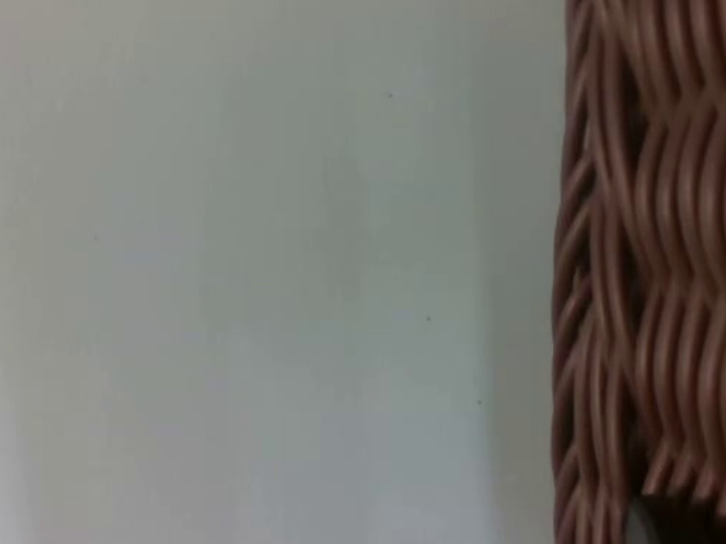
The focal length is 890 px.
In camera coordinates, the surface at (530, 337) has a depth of 28 centimeters.
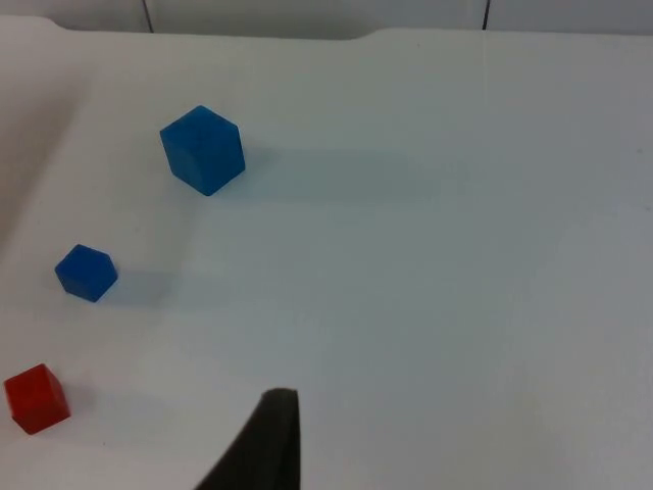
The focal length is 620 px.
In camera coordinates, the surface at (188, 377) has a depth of 44 centimeters.
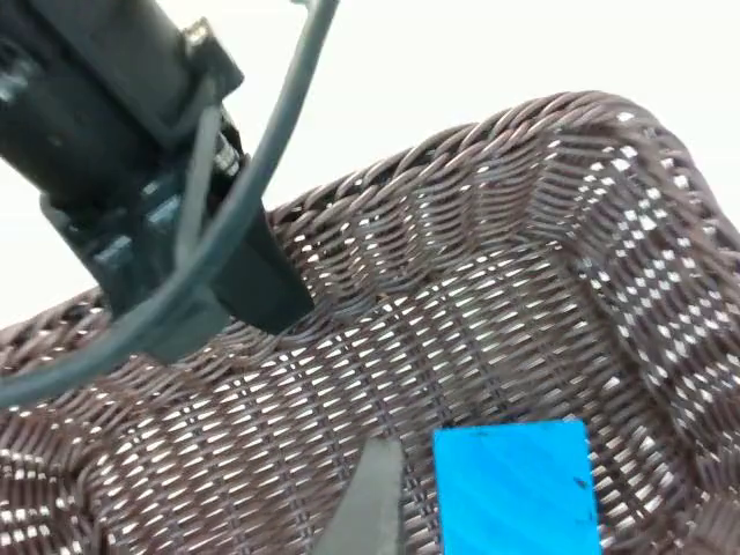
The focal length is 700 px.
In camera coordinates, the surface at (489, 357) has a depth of 35 centimeters.
